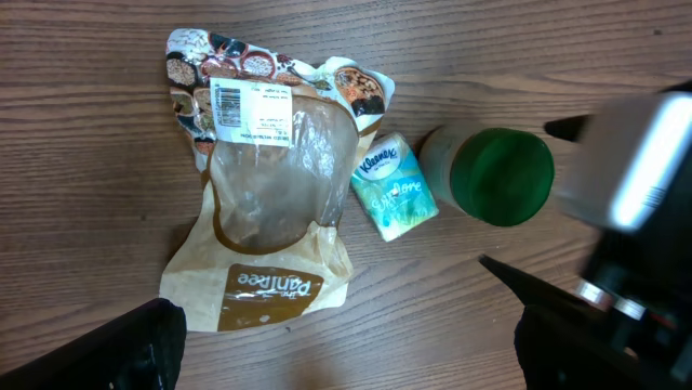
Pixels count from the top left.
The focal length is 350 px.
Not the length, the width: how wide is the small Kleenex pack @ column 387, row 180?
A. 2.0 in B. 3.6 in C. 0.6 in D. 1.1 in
A.
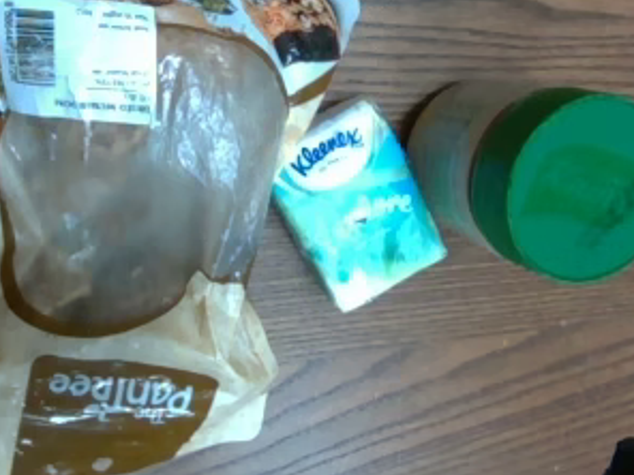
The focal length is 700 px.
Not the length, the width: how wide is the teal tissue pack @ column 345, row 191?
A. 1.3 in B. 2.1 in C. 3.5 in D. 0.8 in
B.
